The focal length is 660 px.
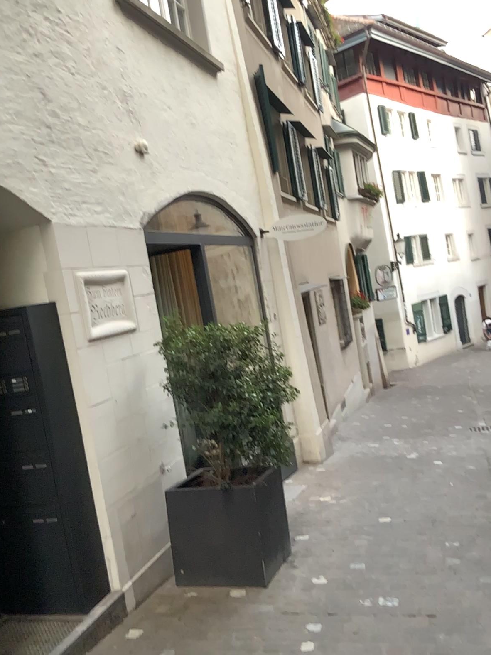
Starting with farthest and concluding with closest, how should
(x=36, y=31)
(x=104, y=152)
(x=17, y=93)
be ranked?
(x=104, y=152) > (x=36, y=31) > (x=17, y=93)

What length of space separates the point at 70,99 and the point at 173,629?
3072 mm

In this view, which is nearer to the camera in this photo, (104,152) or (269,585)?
(269,585)

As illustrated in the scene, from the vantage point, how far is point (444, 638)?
303cm

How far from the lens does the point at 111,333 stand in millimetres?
4138

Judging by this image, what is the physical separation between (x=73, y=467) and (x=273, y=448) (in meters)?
1.19

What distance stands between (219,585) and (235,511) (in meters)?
0.45

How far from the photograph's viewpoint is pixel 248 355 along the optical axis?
4.13 meters

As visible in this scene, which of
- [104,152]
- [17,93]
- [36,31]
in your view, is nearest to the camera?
[17,93]

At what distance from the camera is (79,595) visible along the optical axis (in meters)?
3.61

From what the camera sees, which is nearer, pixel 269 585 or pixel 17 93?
pixel 17 93

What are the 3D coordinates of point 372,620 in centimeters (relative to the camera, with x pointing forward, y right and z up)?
(330, 64, -147)

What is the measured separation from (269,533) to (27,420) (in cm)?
166

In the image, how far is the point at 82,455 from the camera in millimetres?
3693

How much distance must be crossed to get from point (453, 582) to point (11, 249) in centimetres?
308

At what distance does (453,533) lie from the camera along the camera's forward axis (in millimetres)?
4439

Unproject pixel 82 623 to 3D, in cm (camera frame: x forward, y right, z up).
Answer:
(345, -85, -155)

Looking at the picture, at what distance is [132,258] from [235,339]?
990mm

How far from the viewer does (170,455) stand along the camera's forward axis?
4670 millimetres

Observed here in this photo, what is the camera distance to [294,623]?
3.38m

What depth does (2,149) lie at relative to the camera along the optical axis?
3.33 meters

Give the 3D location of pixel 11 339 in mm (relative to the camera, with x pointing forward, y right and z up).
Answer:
(3552, -1251, -66)
